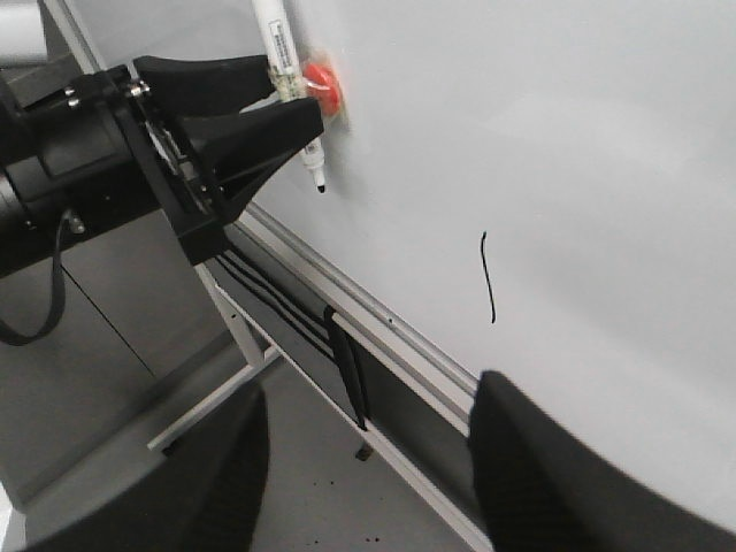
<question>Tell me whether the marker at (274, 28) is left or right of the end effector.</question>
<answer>Left.</answer>
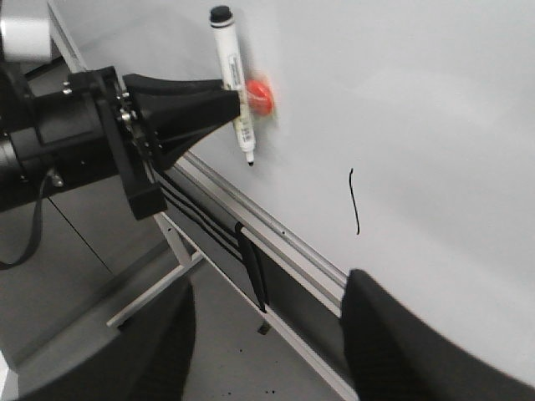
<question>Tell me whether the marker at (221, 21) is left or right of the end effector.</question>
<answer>Left.</answer>
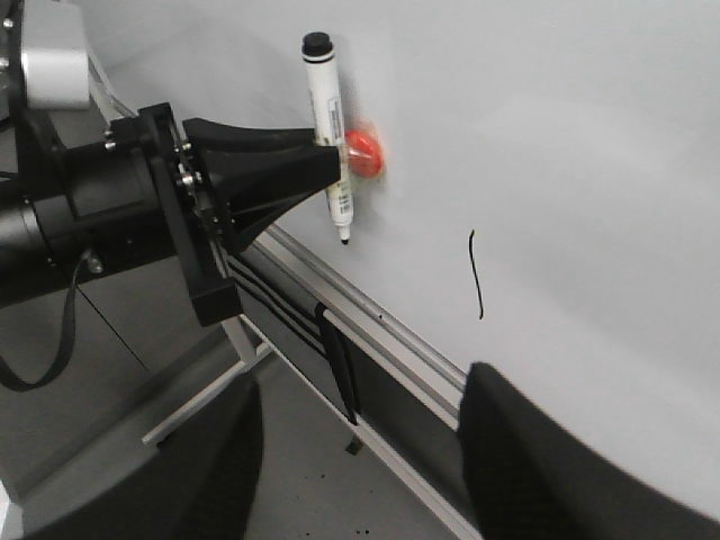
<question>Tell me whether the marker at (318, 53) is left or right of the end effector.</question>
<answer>Left.</answer>
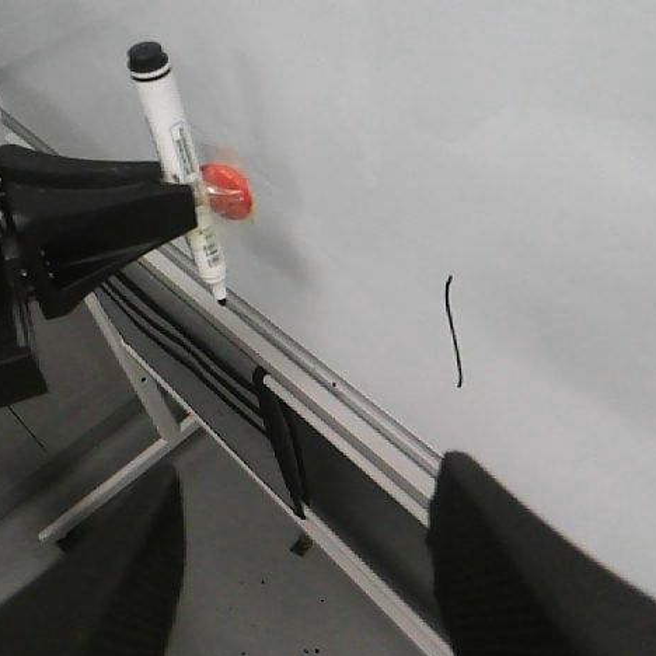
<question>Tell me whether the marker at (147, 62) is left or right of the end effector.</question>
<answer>Left.</answer>
